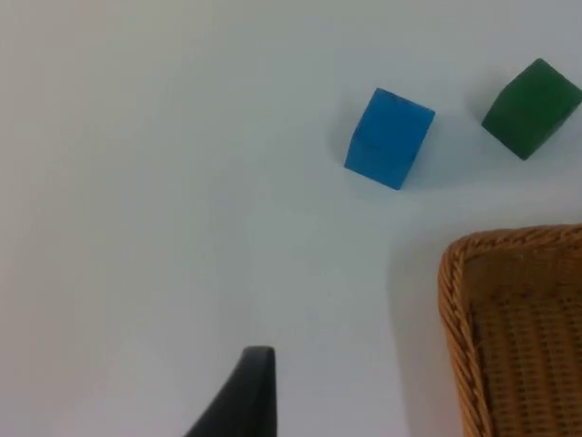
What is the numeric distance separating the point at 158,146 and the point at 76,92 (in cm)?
8.9

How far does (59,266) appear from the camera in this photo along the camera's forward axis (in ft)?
1.43

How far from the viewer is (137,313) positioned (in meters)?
0.42

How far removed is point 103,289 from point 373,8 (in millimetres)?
352

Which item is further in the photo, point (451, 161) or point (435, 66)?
point (435, 66)

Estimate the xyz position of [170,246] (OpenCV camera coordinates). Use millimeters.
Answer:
(-92, 22, 447)

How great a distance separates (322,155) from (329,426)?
21.3 centimetres

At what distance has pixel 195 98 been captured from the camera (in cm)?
50.4

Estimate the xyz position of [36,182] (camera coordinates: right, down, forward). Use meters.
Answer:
(-0.200, -0.028, 0.465)

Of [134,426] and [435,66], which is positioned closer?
[134,426]

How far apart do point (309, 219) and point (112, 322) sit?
0.541 feet

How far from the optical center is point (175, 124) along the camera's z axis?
0.49 metres

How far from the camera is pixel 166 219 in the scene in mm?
456

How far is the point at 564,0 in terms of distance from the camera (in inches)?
22.35

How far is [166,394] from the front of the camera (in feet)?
1.32

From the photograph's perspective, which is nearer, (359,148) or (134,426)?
(134,426)

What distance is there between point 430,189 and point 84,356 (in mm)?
292

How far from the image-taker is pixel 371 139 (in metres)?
0.44

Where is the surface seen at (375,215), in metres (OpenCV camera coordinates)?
(0.068, -0.003, 0.465)

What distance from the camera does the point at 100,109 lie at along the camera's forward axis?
49.5 centimetres

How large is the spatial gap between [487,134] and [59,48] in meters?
0.38

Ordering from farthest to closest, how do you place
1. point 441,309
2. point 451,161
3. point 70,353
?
point 451,161 > point 70,353 > point 441,309

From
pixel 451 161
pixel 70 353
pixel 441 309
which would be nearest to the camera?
pixel 441 309
